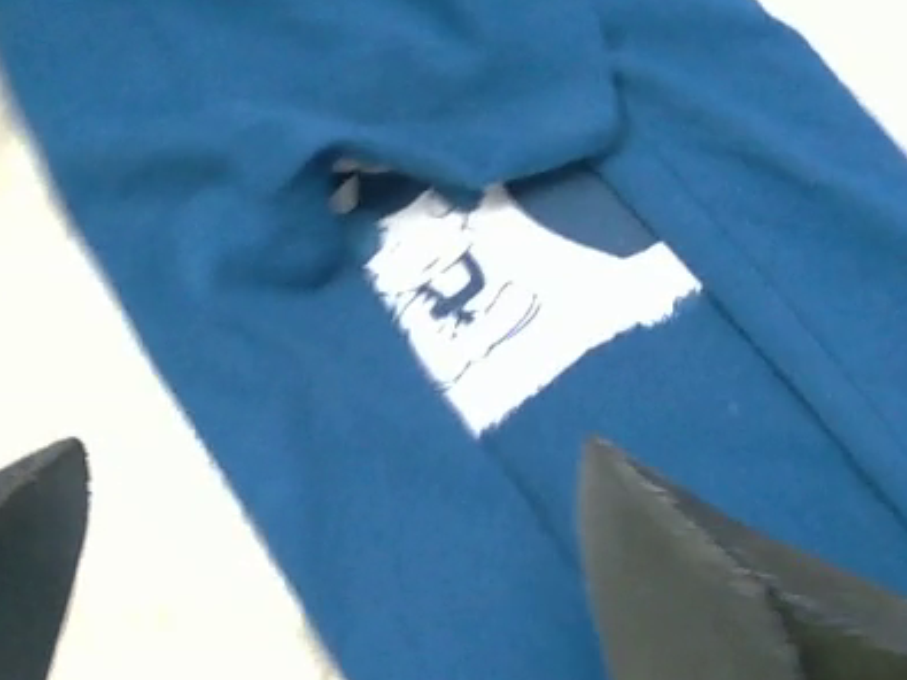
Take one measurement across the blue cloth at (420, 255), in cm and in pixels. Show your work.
True size ~ 24.4 cm
Endpoints: (184, 404), (786, 27)
Size in the image = sqrt((786 - 184)**2 + (404 - 27)**2) = 710 px
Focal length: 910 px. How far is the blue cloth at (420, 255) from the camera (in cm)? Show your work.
Distance = focal length * true size / size in the image = 910 * 24.4 / 710 = 31.3 cm
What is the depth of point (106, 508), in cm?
33.4
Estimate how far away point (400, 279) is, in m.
0.320
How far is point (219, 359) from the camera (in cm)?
32.5
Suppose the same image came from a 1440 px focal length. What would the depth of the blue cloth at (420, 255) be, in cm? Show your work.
Distance = focal length * true size / size in the image = 1440 * 24.4 / 710 = 49.5 cm
